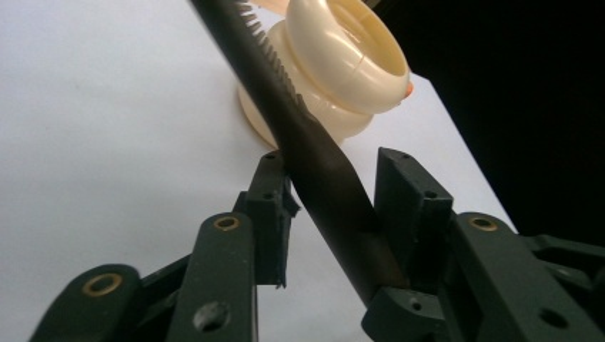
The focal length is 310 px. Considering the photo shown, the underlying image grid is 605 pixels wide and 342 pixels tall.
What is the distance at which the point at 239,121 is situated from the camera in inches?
9.37

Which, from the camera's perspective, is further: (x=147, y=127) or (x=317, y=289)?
(x=317, y=289)

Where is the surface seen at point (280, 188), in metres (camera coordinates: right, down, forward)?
(-0.006, 0.005, 0.086)

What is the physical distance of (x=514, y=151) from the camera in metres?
1.07

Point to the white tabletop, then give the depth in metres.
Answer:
(107, 107), 0.179 metres

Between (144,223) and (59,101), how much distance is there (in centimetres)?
8.0

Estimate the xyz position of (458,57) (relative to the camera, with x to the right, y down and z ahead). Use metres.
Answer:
(0.616, -0.449, 1.216)

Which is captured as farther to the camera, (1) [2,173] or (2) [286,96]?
(1) [2,173]

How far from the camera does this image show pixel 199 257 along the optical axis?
6.1cm

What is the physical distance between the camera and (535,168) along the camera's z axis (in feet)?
3.34

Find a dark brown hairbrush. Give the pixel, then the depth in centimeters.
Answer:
(314, 156), 9.5 centimeters

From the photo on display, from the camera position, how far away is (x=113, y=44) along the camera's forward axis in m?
0.20

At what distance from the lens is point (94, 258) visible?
141 millimetres

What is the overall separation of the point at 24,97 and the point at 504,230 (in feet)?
0.69

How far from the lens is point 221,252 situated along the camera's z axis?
0.06 m

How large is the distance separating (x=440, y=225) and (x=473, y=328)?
2.4 centimetres

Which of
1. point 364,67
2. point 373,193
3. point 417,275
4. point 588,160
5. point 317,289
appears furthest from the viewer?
point 588,160

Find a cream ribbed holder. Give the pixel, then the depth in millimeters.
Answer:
[343, 64], 184 millimeters

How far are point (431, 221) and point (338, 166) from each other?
3.1cm

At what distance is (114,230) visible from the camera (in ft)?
0.50
